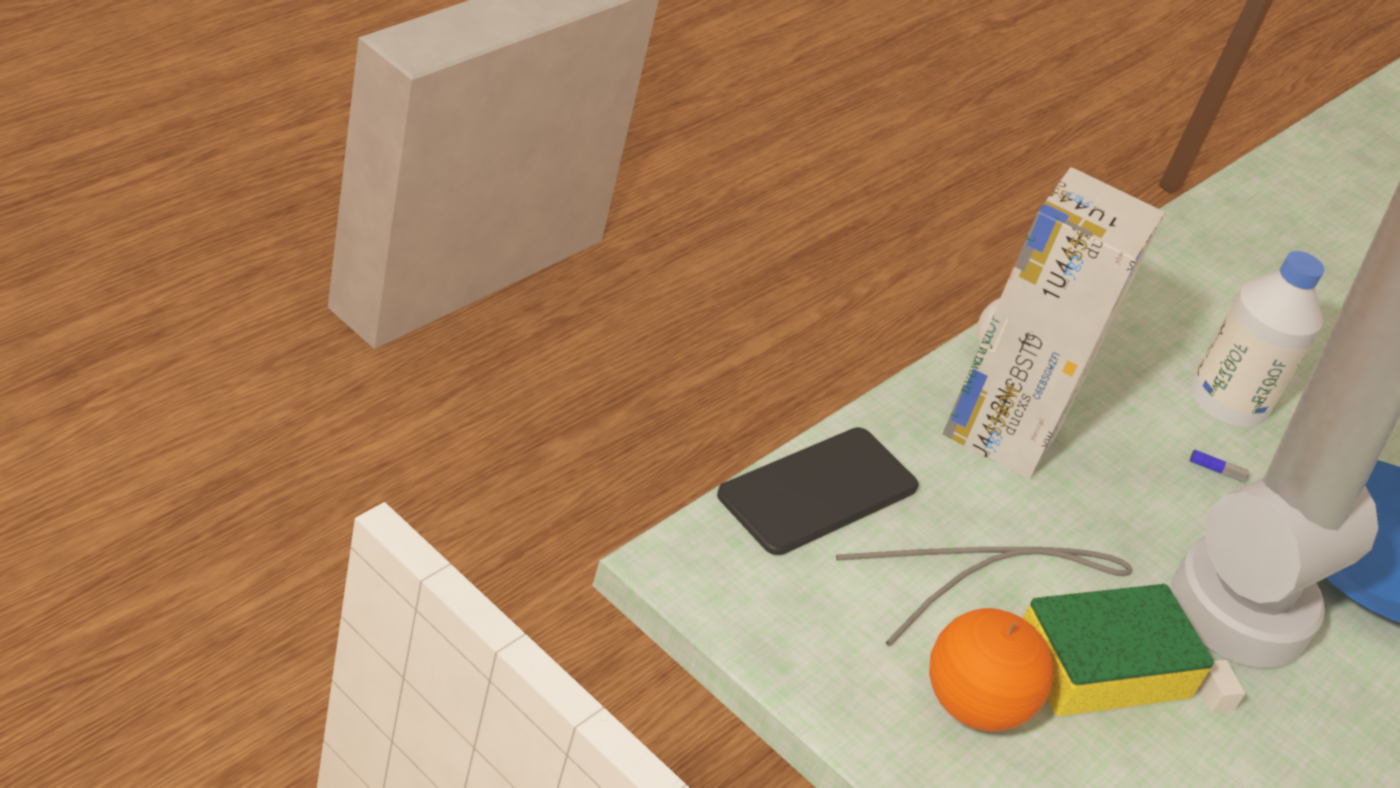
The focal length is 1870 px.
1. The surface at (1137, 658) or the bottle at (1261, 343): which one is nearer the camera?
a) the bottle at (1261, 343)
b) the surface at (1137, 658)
b
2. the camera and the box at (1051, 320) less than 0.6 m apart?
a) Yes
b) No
b
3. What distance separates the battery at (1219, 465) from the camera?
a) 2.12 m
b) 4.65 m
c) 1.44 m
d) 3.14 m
c
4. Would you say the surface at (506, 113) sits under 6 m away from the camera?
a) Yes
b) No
a
